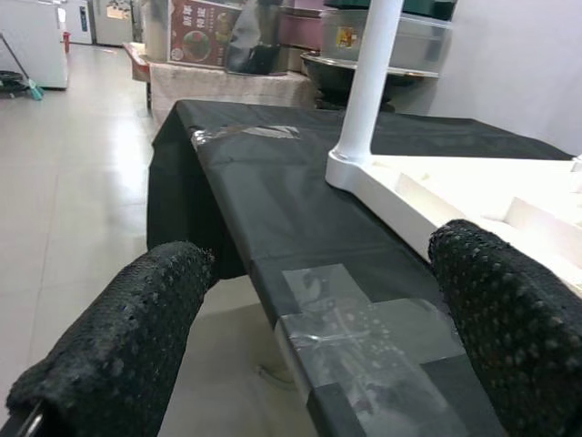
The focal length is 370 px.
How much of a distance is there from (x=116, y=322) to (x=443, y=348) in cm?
22.2

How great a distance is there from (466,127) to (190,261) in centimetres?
97.4

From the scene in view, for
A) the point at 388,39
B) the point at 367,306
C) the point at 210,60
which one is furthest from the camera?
the point at 210,60

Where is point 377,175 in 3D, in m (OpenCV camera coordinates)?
(0.091, -0.047, 0.418)

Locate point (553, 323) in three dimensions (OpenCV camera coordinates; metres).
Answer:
(0.042, 0.017, 0.061)

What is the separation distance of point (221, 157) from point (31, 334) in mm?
884

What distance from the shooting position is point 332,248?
32.3 cm

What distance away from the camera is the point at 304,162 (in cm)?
50.7

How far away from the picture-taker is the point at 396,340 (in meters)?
0.236

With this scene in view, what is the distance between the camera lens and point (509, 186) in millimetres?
489

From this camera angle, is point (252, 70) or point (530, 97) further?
point (252, 70)

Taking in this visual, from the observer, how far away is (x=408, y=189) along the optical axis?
406 mm

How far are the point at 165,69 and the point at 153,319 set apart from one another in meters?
1.201

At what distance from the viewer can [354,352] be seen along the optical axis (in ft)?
0.727

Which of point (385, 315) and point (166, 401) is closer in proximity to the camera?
point (166, 401)

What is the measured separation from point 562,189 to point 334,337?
1.564 ft

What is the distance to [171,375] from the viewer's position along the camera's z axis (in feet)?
0.256

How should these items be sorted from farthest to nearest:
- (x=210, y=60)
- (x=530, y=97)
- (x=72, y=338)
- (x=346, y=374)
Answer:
(x=210, y=60)
(x=530, y=97)
(x=346, y=374)
(x=72, y=338)

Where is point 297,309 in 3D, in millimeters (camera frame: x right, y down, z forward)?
(1, 62, 249)

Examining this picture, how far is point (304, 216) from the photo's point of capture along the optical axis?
369mm

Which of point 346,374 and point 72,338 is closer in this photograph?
point 72,338

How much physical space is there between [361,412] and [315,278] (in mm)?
112

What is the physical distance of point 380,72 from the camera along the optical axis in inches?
15.55
